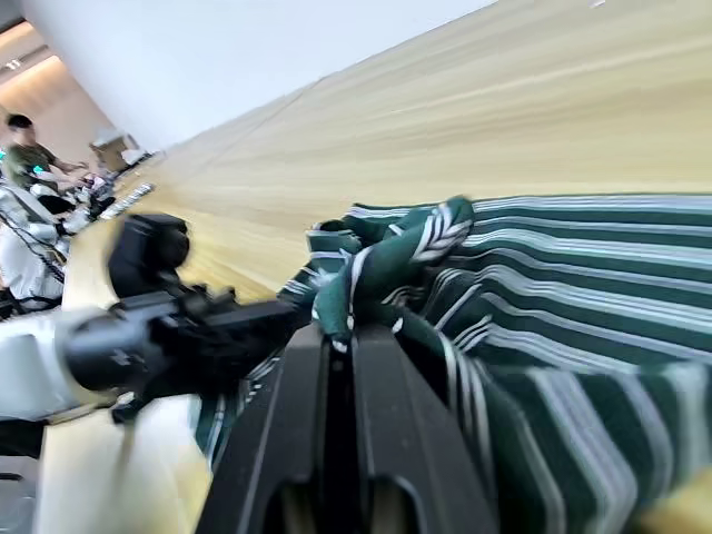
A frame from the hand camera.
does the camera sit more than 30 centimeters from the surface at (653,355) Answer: no
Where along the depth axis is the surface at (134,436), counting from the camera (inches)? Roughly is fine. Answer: About 10 inches from the camera.
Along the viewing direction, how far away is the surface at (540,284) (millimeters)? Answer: Depth: 167 millimeters.
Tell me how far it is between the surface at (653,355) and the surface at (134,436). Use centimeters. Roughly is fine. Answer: About 33 centimeters, straight-line.
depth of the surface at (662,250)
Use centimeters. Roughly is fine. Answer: Its depth is about 15 centimeters.
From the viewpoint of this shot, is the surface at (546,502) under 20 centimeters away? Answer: yes
